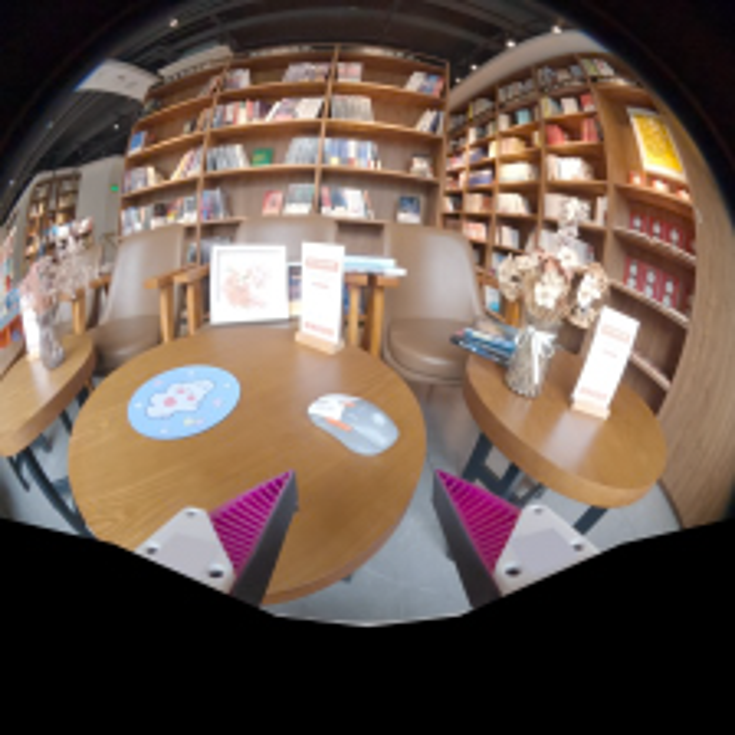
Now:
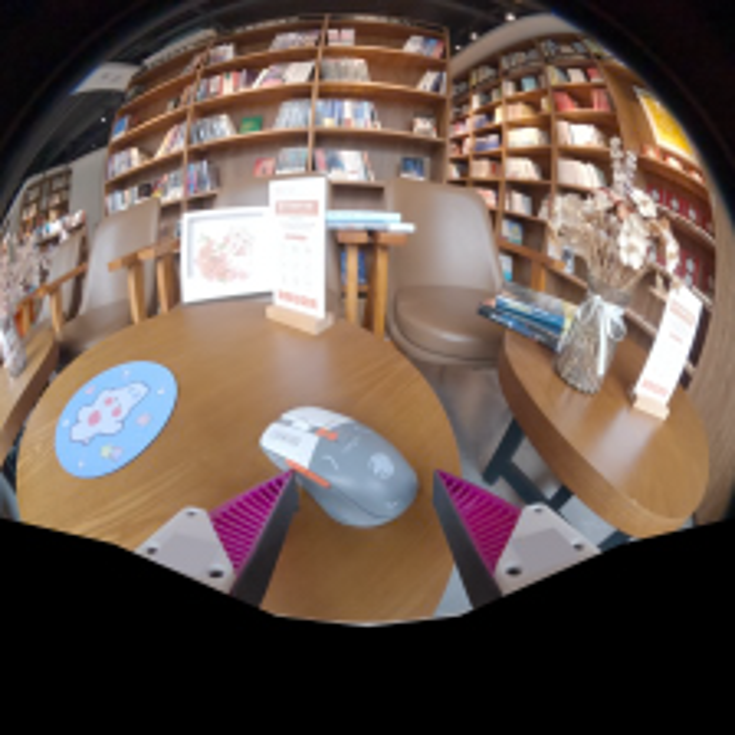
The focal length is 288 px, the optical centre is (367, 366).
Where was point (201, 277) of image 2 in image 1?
[227, 303]
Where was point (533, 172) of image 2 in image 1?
[522, 206]
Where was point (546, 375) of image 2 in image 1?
[496, 385]
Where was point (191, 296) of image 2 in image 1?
[219, 319]
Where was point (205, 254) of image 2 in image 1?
[230, 283]
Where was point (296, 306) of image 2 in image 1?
[318, 334]
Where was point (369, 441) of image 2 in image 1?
[371, 409]
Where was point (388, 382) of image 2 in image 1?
[382, 385]
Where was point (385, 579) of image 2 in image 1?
[380, 481]
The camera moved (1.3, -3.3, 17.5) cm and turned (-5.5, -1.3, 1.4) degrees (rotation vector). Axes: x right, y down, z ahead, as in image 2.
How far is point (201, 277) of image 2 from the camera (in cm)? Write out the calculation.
Match in image 1: (227, 303)
Lens distortion: too large to triangulate
Depth by eye ≈ 71.3 cm
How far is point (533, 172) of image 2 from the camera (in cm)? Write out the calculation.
Match in image 1: (522, 206)
Lens distortion: too large to triangulate
Depth by eye ≈ 174.3 cm
